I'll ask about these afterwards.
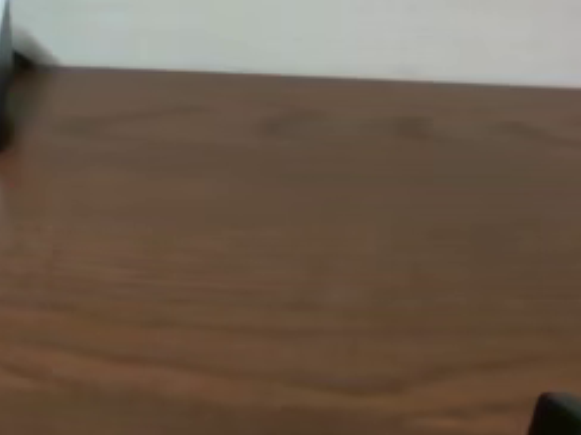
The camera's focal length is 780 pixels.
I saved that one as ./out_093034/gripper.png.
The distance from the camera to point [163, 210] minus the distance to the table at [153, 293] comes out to 2.4 in.
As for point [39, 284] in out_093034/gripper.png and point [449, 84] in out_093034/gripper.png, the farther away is point [449, 84] in out_093034/gripper.png.
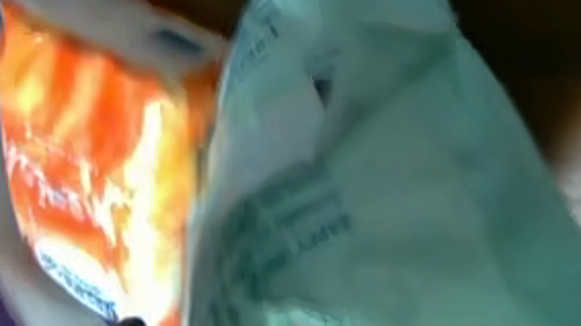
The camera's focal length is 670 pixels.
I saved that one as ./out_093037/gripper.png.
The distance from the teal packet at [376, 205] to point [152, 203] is 1.9 in.
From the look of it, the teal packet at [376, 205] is 3.4 in from the camera.
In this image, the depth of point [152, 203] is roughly 4.8 in.
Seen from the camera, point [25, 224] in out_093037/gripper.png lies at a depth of 6.2 in.
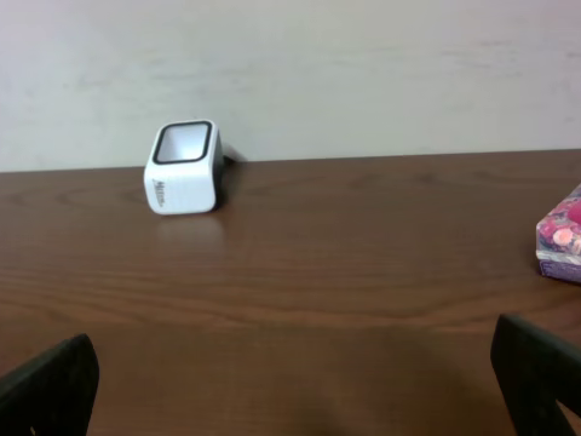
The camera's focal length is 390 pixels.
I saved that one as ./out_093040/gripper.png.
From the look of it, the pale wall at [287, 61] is 21.6 in from the camera.
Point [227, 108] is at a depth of 23.4 in.
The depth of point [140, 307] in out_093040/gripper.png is 14.2 in.
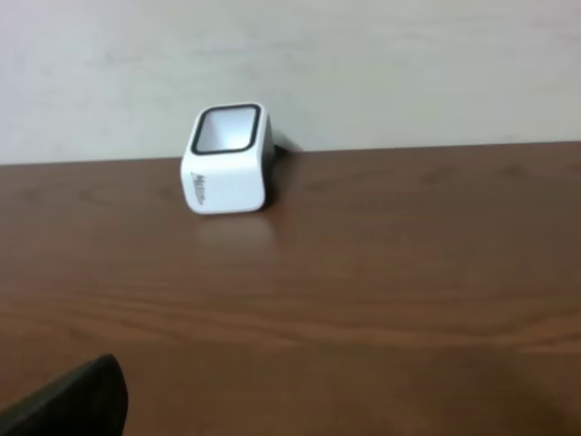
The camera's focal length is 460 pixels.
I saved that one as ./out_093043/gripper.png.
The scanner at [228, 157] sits 19.3 in from the camera.
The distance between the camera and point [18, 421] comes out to 2.8 in.
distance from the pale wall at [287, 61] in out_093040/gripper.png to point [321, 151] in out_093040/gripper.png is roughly 5.5 in
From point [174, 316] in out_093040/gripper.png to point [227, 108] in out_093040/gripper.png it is 13.9 in.
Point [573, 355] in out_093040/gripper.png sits 2.9 in from the camera.
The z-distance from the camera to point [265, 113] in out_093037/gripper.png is 3.7 in.
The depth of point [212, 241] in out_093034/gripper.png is 16.3 in.
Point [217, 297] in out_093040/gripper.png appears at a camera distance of 14.4 in.
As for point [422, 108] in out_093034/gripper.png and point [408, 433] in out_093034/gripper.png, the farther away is point [422, 108] in out_093034/gripper.png.
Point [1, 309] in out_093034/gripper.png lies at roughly 13.7 in from the camera.
